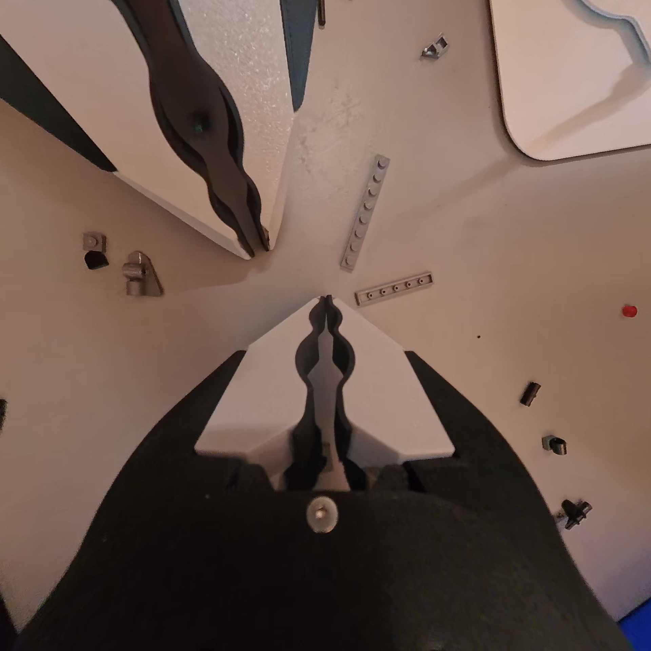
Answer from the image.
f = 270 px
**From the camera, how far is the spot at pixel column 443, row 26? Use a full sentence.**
The camera sees the spot at pixel column 443, row 26 at a depth of 153 millimeters.

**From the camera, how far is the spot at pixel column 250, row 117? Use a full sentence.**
The camera sees the spot at pixel column 250, row 117 at a depth of 87 millimeters.

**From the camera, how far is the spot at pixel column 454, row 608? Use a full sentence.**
The camera sees the spot at pixel column 454, row 608 at a depth of 40 millimeters.

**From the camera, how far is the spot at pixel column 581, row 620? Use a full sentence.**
The camera sees the spot at pixel column 581, row 620 at a depth of 41 millimeters.

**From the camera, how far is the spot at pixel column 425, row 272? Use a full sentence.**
The camera sees the spot at pixel column 425, row 272 at a depth of 163 millimeters.

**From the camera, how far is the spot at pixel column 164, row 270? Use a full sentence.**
The camera sees the spot at pixel column 164, row 270 at a depth of 140 millimeters.

